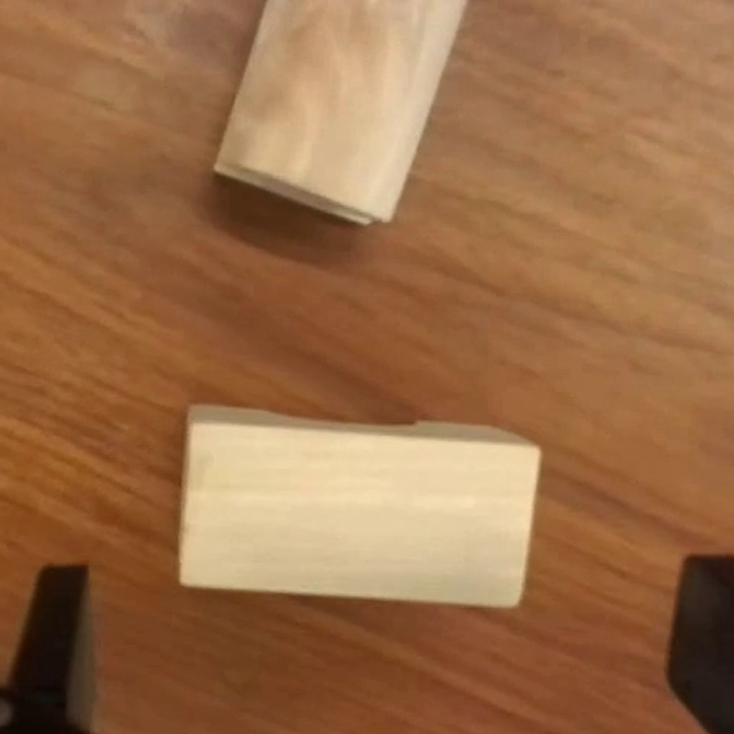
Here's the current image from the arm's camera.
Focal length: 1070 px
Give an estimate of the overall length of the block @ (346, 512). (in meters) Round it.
0.06 meters
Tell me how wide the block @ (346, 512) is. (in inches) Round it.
1 inch
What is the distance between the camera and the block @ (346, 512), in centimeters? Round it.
18 centimeters
